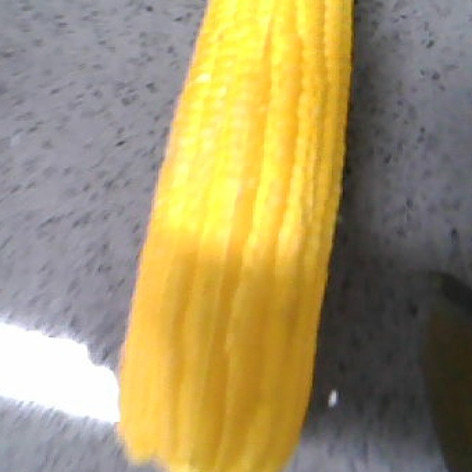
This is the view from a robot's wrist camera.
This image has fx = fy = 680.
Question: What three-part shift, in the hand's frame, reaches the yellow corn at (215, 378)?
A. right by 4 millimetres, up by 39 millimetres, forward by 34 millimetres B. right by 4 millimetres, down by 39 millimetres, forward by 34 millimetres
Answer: B. right by 4 millimetres, down by 39 millimetres, forward by 34 millimetres

